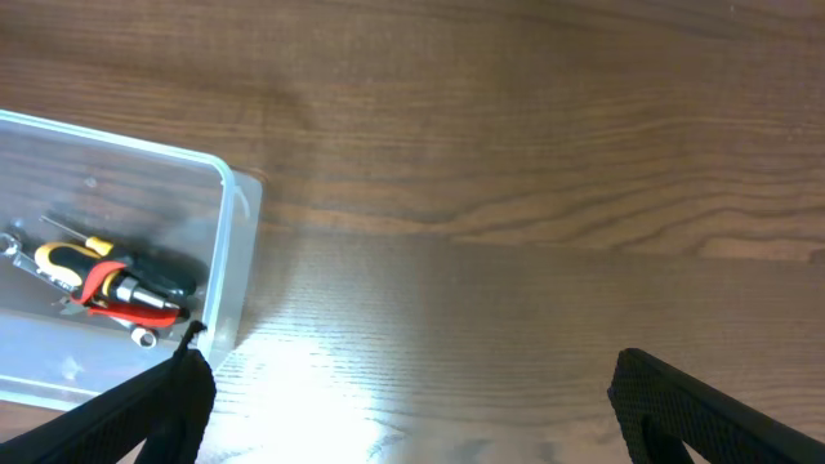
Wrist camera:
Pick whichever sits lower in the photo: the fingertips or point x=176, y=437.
point x=176, y=437

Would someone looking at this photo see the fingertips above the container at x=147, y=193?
no

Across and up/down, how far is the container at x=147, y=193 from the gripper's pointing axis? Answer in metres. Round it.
left by 0.23 m, down by 0.05 m

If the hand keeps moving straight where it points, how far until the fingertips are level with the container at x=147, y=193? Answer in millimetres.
273 mm

